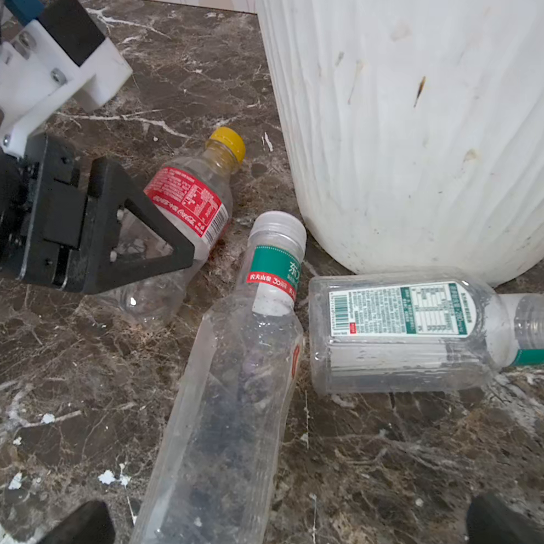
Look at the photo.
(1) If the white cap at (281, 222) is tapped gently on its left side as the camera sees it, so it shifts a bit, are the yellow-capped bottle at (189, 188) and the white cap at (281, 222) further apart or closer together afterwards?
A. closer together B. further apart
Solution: B
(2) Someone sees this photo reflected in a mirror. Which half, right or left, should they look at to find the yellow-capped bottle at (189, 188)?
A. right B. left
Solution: A
